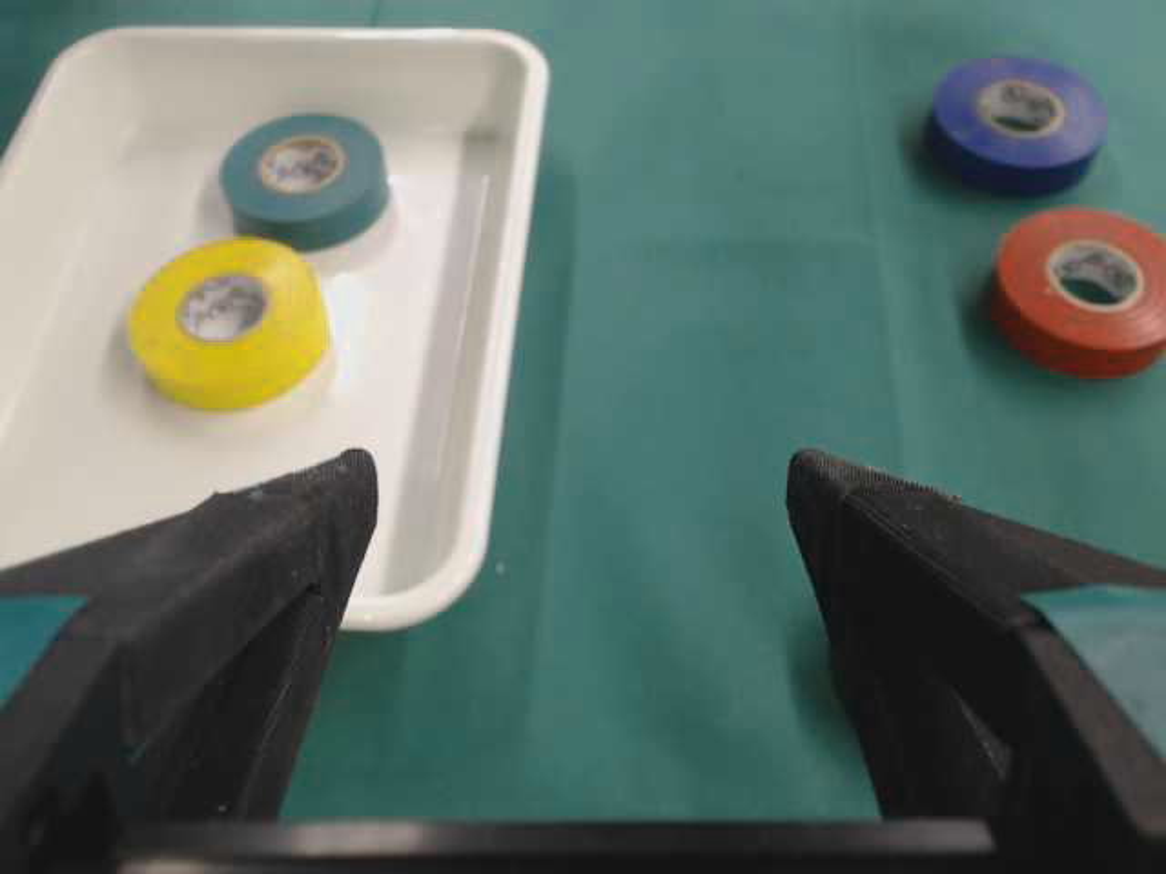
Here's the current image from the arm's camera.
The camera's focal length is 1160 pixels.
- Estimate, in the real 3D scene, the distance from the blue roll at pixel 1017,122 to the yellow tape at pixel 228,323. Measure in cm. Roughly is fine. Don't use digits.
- Thirty-five centimetres
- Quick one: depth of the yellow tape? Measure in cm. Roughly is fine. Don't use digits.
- Forty-six centimetres
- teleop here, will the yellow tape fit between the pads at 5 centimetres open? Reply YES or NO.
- NO
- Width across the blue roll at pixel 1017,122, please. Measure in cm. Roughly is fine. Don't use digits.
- Seven centimetres
